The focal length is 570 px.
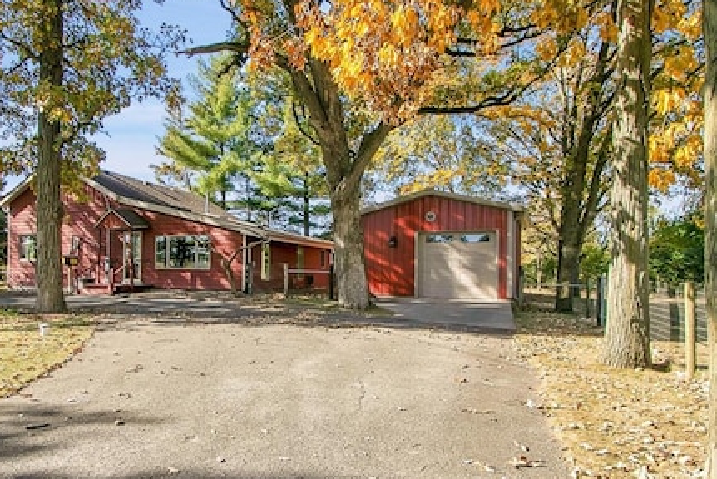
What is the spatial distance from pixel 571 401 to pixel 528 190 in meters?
22.1

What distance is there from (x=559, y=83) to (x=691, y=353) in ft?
48.1

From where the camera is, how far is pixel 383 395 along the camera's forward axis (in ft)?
19.8

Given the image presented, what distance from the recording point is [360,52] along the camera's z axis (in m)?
5.12

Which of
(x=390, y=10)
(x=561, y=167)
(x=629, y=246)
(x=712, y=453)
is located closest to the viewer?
(x=712, y=453)

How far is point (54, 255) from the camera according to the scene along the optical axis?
1266cm

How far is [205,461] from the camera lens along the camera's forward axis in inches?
155

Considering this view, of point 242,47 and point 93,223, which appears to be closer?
point 242,47

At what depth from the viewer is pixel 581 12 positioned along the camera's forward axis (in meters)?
9.70

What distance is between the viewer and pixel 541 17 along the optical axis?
9214 millimetres

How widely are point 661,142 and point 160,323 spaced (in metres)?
9.53

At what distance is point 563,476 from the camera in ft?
13.3

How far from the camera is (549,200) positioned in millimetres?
26460

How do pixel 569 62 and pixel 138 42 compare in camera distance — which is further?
pixel 138 42

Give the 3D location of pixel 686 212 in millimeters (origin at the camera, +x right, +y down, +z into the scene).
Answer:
(13560, -1100, 25251)

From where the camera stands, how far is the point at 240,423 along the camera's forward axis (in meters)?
4.83

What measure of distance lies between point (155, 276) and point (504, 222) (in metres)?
13.3

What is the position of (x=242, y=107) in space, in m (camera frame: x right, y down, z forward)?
(-7.29, -8.20, 35.61)

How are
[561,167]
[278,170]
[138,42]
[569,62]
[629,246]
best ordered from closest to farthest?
[629,246], [569,62], [138,42], [561,167], [278,170]

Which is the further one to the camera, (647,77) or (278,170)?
(278,170)

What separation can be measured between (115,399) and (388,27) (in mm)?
4284

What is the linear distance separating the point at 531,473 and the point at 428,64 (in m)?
3.79

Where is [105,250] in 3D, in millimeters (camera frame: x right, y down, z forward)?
(-10295, 439, 22608)
